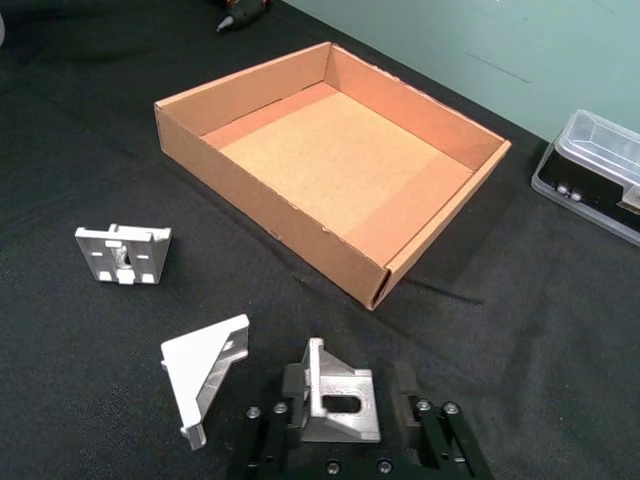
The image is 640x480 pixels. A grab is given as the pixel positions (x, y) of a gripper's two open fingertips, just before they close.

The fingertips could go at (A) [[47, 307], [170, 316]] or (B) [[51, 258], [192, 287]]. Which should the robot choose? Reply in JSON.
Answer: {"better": "B", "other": "misses"}

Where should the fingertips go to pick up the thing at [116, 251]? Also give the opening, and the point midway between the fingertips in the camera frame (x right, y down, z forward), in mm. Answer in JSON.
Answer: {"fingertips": [[60, 256], [193, 257]], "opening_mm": 69, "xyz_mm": [-106, 9, 219]}

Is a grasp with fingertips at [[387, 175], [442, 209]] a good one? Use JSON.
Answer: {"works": false, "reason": "too_narrow"}

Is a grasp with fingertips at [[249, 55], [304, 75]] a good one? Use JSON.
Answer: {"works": false, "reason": "finger_hits_object"}

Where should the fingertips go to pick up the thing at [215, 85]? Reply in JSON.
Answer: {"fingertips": [[432, 204], [466, 227]]}

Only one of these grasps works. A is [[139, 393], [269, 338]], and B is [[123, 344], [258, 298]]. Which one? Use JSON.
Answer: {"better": "A", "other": "misses"}

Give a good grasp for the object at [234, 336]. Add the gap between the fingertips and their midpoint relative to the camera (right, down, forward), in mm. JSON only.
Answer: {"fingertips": [[172, 474], [225, 317]], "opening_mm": 75, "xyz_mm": [-56, 69, 187]}

